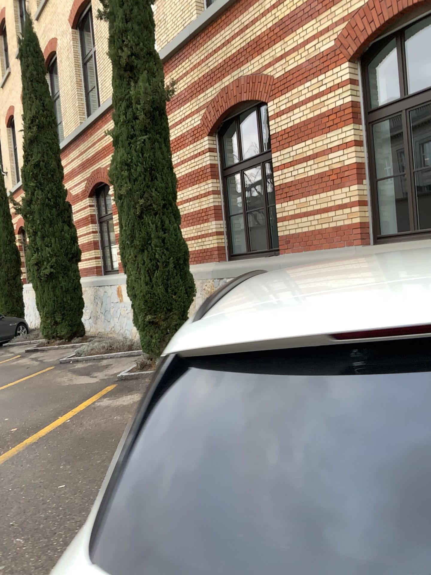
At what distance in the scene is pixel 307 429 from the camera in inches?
29.3

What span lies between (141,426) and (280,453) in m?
0.31

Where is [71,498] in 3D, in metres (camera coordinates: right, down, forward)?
(-1.02, 1.55, 3.42)

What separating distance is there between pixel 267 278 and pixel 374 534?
880 mm

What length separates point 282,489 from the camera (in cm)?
70

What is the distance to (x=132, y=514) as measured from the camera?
0.79m

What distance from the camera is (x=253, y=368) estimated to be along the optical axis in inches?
34.6

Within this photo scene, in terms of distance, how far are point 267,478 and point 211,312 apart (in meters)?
0.49

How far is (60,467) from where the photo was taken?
13.3 feet

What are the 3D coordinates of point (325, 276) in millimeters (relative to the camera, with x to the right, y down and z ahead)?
(281, -12, 1211)

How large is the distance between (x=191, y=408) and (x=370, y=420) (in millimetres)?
321

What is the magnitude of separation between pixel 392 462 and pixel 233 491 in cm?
24

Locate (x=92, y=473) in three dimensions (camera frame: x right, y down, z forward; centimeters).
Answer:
(-97, 152, 379)

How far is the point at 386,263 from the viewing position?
4.16 ft

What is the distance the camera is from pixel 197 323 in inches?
41.1

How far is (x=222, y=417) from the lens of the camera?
826mm

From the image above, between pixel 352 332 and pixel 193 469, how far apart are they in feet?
1.12

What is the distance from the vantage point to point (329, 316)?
0.83m
